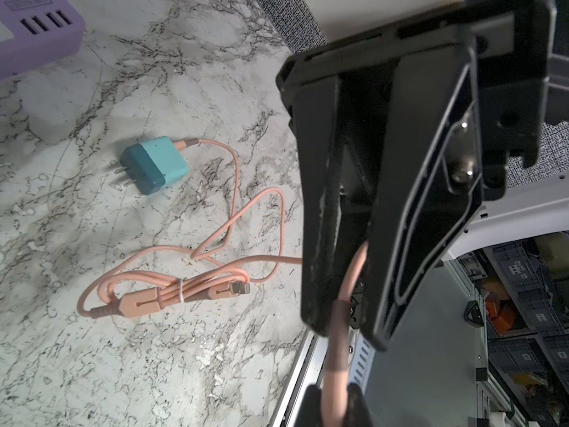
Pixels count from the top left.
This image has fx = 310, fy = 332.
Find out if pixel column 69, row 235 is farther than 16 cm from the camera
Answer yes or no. Yes
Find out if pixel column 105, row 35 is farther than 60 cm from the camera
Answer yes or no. No
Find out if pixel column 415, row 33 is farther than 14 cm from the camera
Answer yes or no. No
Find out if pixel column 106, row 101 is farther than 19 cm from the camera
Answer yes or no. Yes
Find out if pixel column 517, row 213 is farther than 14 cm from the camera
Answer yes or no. Yes
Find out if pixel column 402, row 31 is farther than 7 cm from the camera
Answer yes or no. Yes
